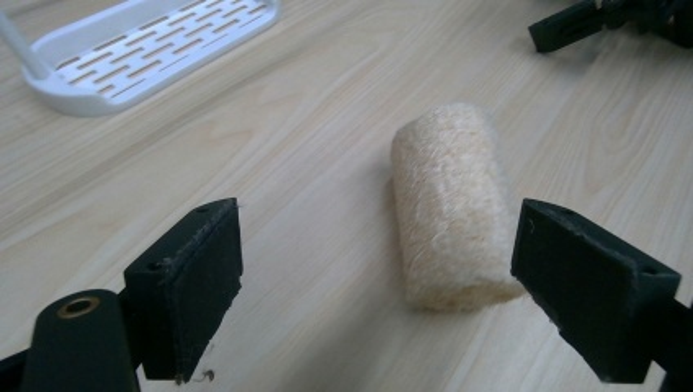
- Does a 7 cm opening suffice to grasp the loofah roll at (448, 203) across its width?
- Yes
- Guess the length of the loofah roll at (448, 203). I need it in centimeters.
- ~8.5 cm
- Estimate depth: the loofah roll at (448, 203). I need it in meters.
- ~0.133 m
